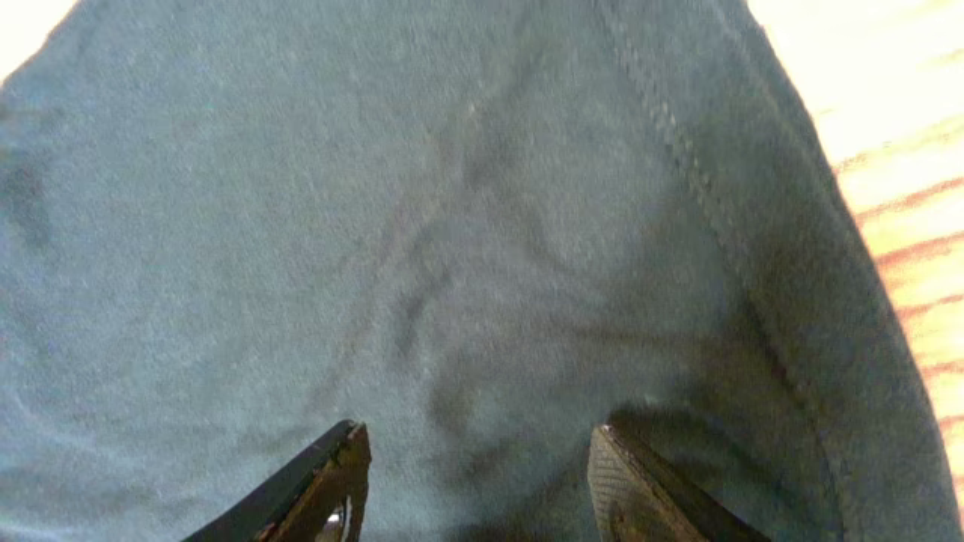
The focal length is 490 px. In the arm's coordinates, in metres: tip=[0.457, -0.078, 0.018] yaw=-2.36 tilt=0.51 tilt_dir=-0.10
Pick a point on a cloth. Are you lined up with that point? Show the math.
Cloth: pixel (454, 220)
Going straight down, the gripper lands at: (511, 410)
Gap right in the picture ~ -0.015 m
Gap up in the picture ~ 0.046 m
Picture right, in the arm's axes = (cos(yaw), sin(yaw)) = (cos(-2.36), sin(-2.36)) = (-0.710, -0.704)
Picture up, in the arm's axes = (-sin(yaw), cos(yaw)) = (0.704, -0.710)
Move = gap right * picture right + gap up * picture up = -0.015 * (-0.710, -0.704) + 0.046 * (0.704, -0.710) = (0.043, -0.022) m
New position = tip + move = (0.457, -0.078) + (0.043, -0.022) = (0.500, -0.100) m
Length of the move = sqrt(0.043**2 + (-0.022)**2) = 0.048 m
Lined up (within 0.02 m)? 0.048 >= 0.02, so no
